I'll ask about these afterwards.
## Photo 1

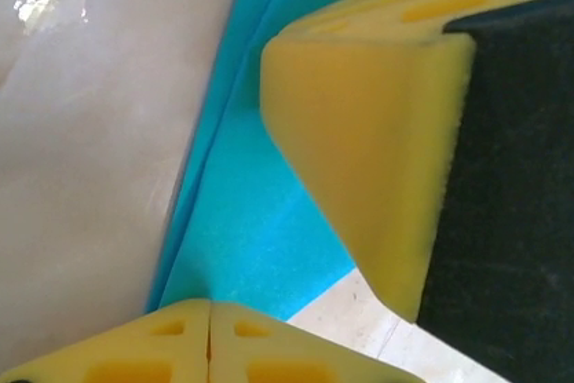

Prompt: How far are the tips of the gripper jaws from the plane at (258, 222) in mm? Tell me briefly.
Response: The gap is 20 mm.

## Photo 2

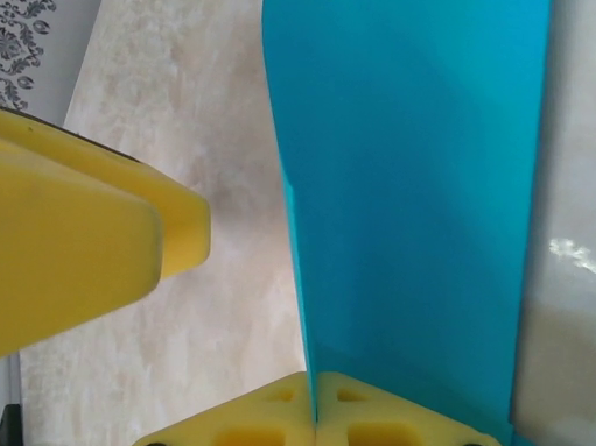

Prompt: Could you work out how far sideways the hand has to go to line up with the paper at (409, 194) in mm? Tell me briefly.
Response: 20 mm right, roughly.

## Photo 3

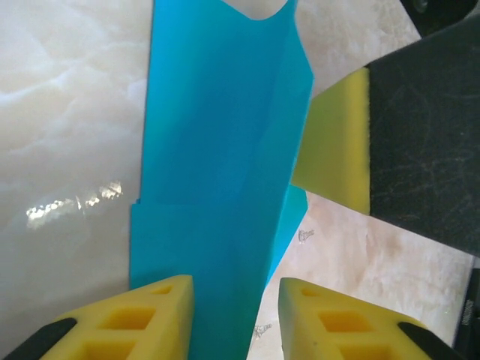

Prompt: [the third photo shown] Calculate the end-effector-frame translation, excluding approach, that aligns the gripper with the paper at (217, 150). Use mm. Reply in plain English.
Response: 8 mm left and 30 mm up to line up with the paper at (217, 150).

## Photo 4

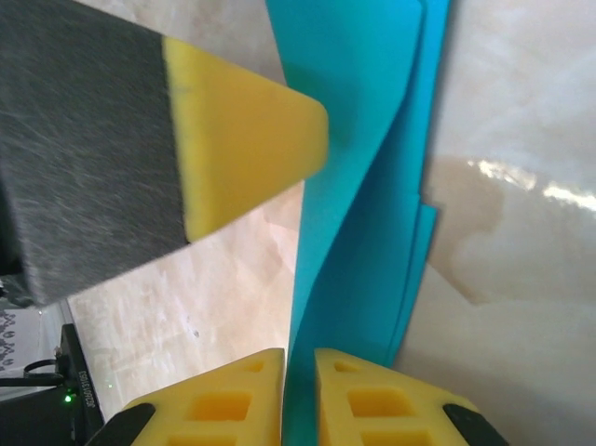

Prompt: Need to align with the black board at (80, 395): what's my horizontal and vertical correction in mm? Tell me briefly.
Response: About 194 mm left and 203 mm down.

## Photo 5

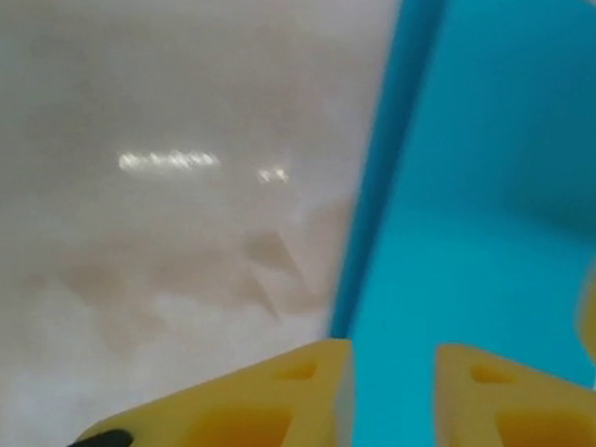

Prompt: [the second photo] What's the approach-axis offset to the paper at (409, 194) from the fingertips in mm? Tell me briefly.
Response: 26 mm ahead.

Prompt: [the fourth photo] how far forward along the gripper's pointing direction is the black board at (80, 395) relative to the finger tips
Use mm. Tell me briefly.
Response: Estimated 157 mm.

